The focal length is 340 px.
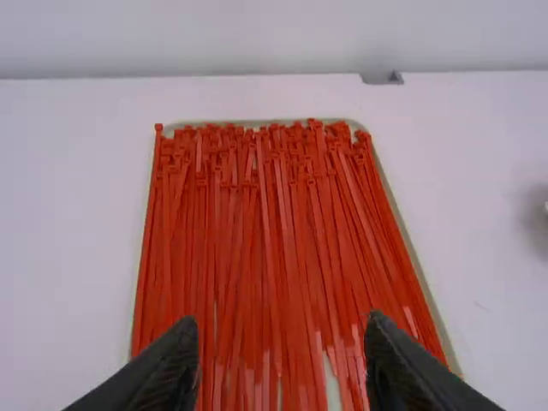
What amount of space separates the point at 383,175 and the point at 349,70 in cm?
24.4

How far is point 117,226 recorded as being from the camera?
1.079 ft

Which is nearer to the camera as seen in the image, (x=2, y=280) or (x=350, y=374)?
(x=350, y=374)

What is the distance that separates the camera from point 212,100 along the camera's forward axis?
45.5cm

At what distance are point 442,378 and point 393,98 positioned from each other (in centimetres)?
49.3

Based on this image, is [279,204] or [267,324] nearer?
[267,324]

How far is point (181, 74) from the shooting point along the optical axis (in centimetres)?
50.8

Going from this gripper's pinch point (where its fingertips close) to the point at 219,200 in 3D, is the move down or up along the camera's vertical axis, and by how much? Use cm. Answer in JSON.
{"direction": "up", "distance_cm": 4.3}

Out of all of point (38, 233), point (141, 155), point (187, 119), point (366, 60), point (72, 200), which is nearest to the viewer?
point (38, 233)

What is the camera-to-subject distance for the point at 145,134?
408mm

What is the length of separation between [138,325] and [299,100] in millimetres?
348

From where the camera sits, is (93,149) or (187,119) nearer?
(93,149)

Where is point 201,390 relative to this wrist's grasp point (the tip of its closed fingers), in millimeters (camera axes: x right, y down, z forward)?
(-60, 101, 154)

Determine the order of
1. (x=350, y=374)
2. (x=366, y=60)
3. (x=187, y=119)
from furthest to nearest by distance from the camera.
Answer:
(x=366, y=60) > (x=187, y=119) > (x=350, y=374)

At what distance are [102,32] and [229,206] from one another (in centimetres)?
31.9

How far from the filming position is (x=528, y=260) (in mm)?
343

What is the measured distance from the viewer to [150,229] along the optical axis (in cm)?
32.0

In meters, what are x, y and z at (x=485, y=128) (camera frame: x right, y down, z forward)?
(0.287, -0.113, 0.465)

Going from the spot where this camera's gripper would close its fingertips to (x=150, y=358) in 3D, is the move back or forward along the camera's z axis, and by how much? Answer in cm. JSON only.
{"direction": "back", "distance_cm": 2.8}

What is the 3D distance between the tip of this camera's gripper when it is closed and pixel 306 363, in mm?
193

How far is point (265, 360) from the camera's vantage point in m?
0.265

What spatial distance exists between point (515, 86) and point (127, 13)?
59.2 centimetres

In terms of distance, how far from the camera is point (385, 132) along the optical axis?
444 mm

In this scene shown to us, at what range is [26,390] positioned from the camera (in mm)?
244

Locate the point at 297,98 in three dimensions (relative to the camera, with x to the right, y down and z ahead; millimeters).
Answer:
(23, -157, 474)

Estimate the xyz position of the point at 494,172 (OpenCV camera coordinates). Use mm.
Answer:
(267, -45, 415)

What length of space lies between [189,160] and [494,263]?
34.0 cm
